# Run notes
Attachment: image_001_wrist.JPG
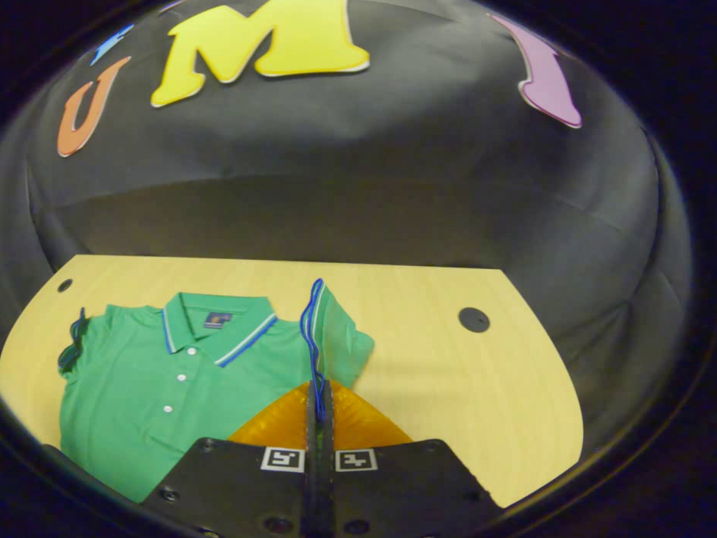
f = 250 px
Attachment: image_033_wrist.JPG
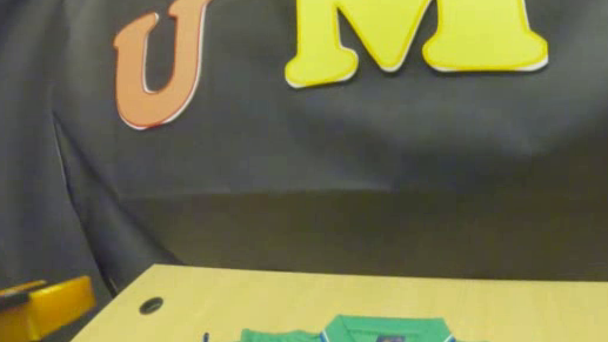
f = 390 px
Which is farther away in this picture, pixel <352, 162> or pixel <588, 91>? pixel <352, 162>
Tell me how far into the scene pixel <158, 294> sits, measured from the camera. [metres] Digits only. 0.704
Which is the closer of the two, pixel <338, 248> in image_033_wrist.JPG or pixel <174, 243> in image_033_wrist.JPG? pixel <338, 248> in image_033_wrist.JPG
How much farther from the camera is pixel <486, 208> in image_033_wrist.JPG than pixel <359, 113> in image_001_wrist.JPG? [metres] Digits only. 0.203
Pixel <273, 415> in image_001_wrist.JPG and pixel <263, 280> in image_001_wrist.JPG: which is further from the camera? pixel <263, 280> in image_001_wrist.JPG
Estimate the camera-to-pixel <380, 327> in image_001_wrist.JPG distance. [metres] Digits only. 0.315
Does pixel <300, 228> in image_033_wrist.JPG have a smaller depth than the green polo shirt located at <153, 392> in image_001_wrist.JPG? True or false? False.
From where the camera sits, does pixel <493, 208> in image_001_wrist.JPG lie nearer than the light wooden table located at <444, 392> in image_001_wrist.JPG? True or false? False.
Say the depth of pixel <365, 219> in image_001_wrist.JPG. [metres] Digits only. 0.376
